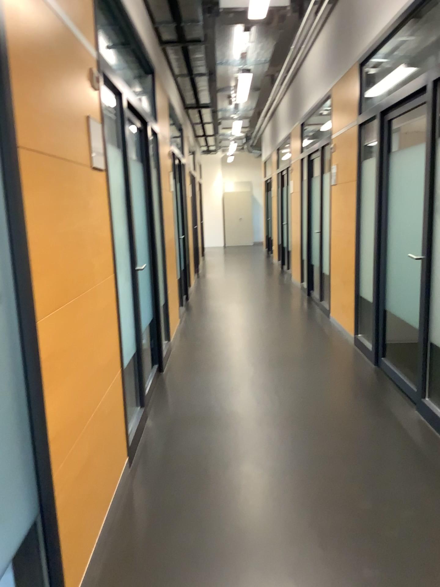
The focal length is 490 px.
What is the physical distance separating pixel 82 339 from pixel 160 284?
2.58m

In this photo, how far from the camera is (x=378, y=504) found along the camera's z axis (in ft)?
7.38

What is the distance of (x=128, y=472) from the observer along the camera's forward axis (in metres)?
2.61

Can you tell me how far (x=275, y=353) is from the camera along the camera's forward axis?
4.58 meters

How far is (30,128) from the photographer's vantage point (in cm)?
143

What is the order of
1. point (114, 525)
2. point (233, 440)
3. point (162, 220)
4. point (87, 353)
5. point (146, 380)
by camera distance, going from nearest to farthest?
1. point (87, 353)
2. point (114, 525)
3. point (233, 440)
4. point (146, 380)
5. point (162, 220)

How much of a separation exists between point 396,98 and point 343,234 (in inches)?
64.6

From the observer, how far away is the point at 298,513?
2207mm

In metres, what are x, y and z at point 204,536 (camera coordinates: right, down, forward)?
(-0.07, 1.04, 2.08)

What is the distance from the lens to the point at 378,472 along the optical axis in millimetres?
2514

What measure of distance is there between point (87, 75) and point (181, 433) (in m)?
2.07

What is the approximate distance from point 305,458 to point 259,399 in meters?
0.88

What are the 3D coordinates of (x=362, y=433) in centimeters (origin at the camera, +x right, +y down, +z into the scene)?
(85, 86, 295)

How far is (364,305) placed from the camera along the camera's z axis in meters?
4.63

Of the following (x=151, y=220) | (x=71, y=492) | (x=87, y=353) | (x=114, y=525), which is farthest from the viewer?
(x=151, y=220)

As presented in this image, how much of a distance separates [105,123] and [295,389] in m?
2.28

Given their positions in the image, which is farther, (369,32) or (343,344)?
(343,344)

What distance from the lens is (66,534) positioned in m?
1.64

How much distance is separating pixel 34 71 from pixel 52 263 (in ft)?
1.95

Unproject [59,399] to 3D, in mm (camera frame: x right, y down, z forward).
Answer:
(-532, 353, 1606)

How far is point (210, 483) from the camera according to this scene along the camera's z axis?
2.48 metres

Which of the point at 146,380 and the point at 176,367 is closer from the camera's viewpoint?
the point at 146,380

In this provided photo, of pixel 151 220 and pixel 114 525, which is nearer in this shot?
pixel 114 525
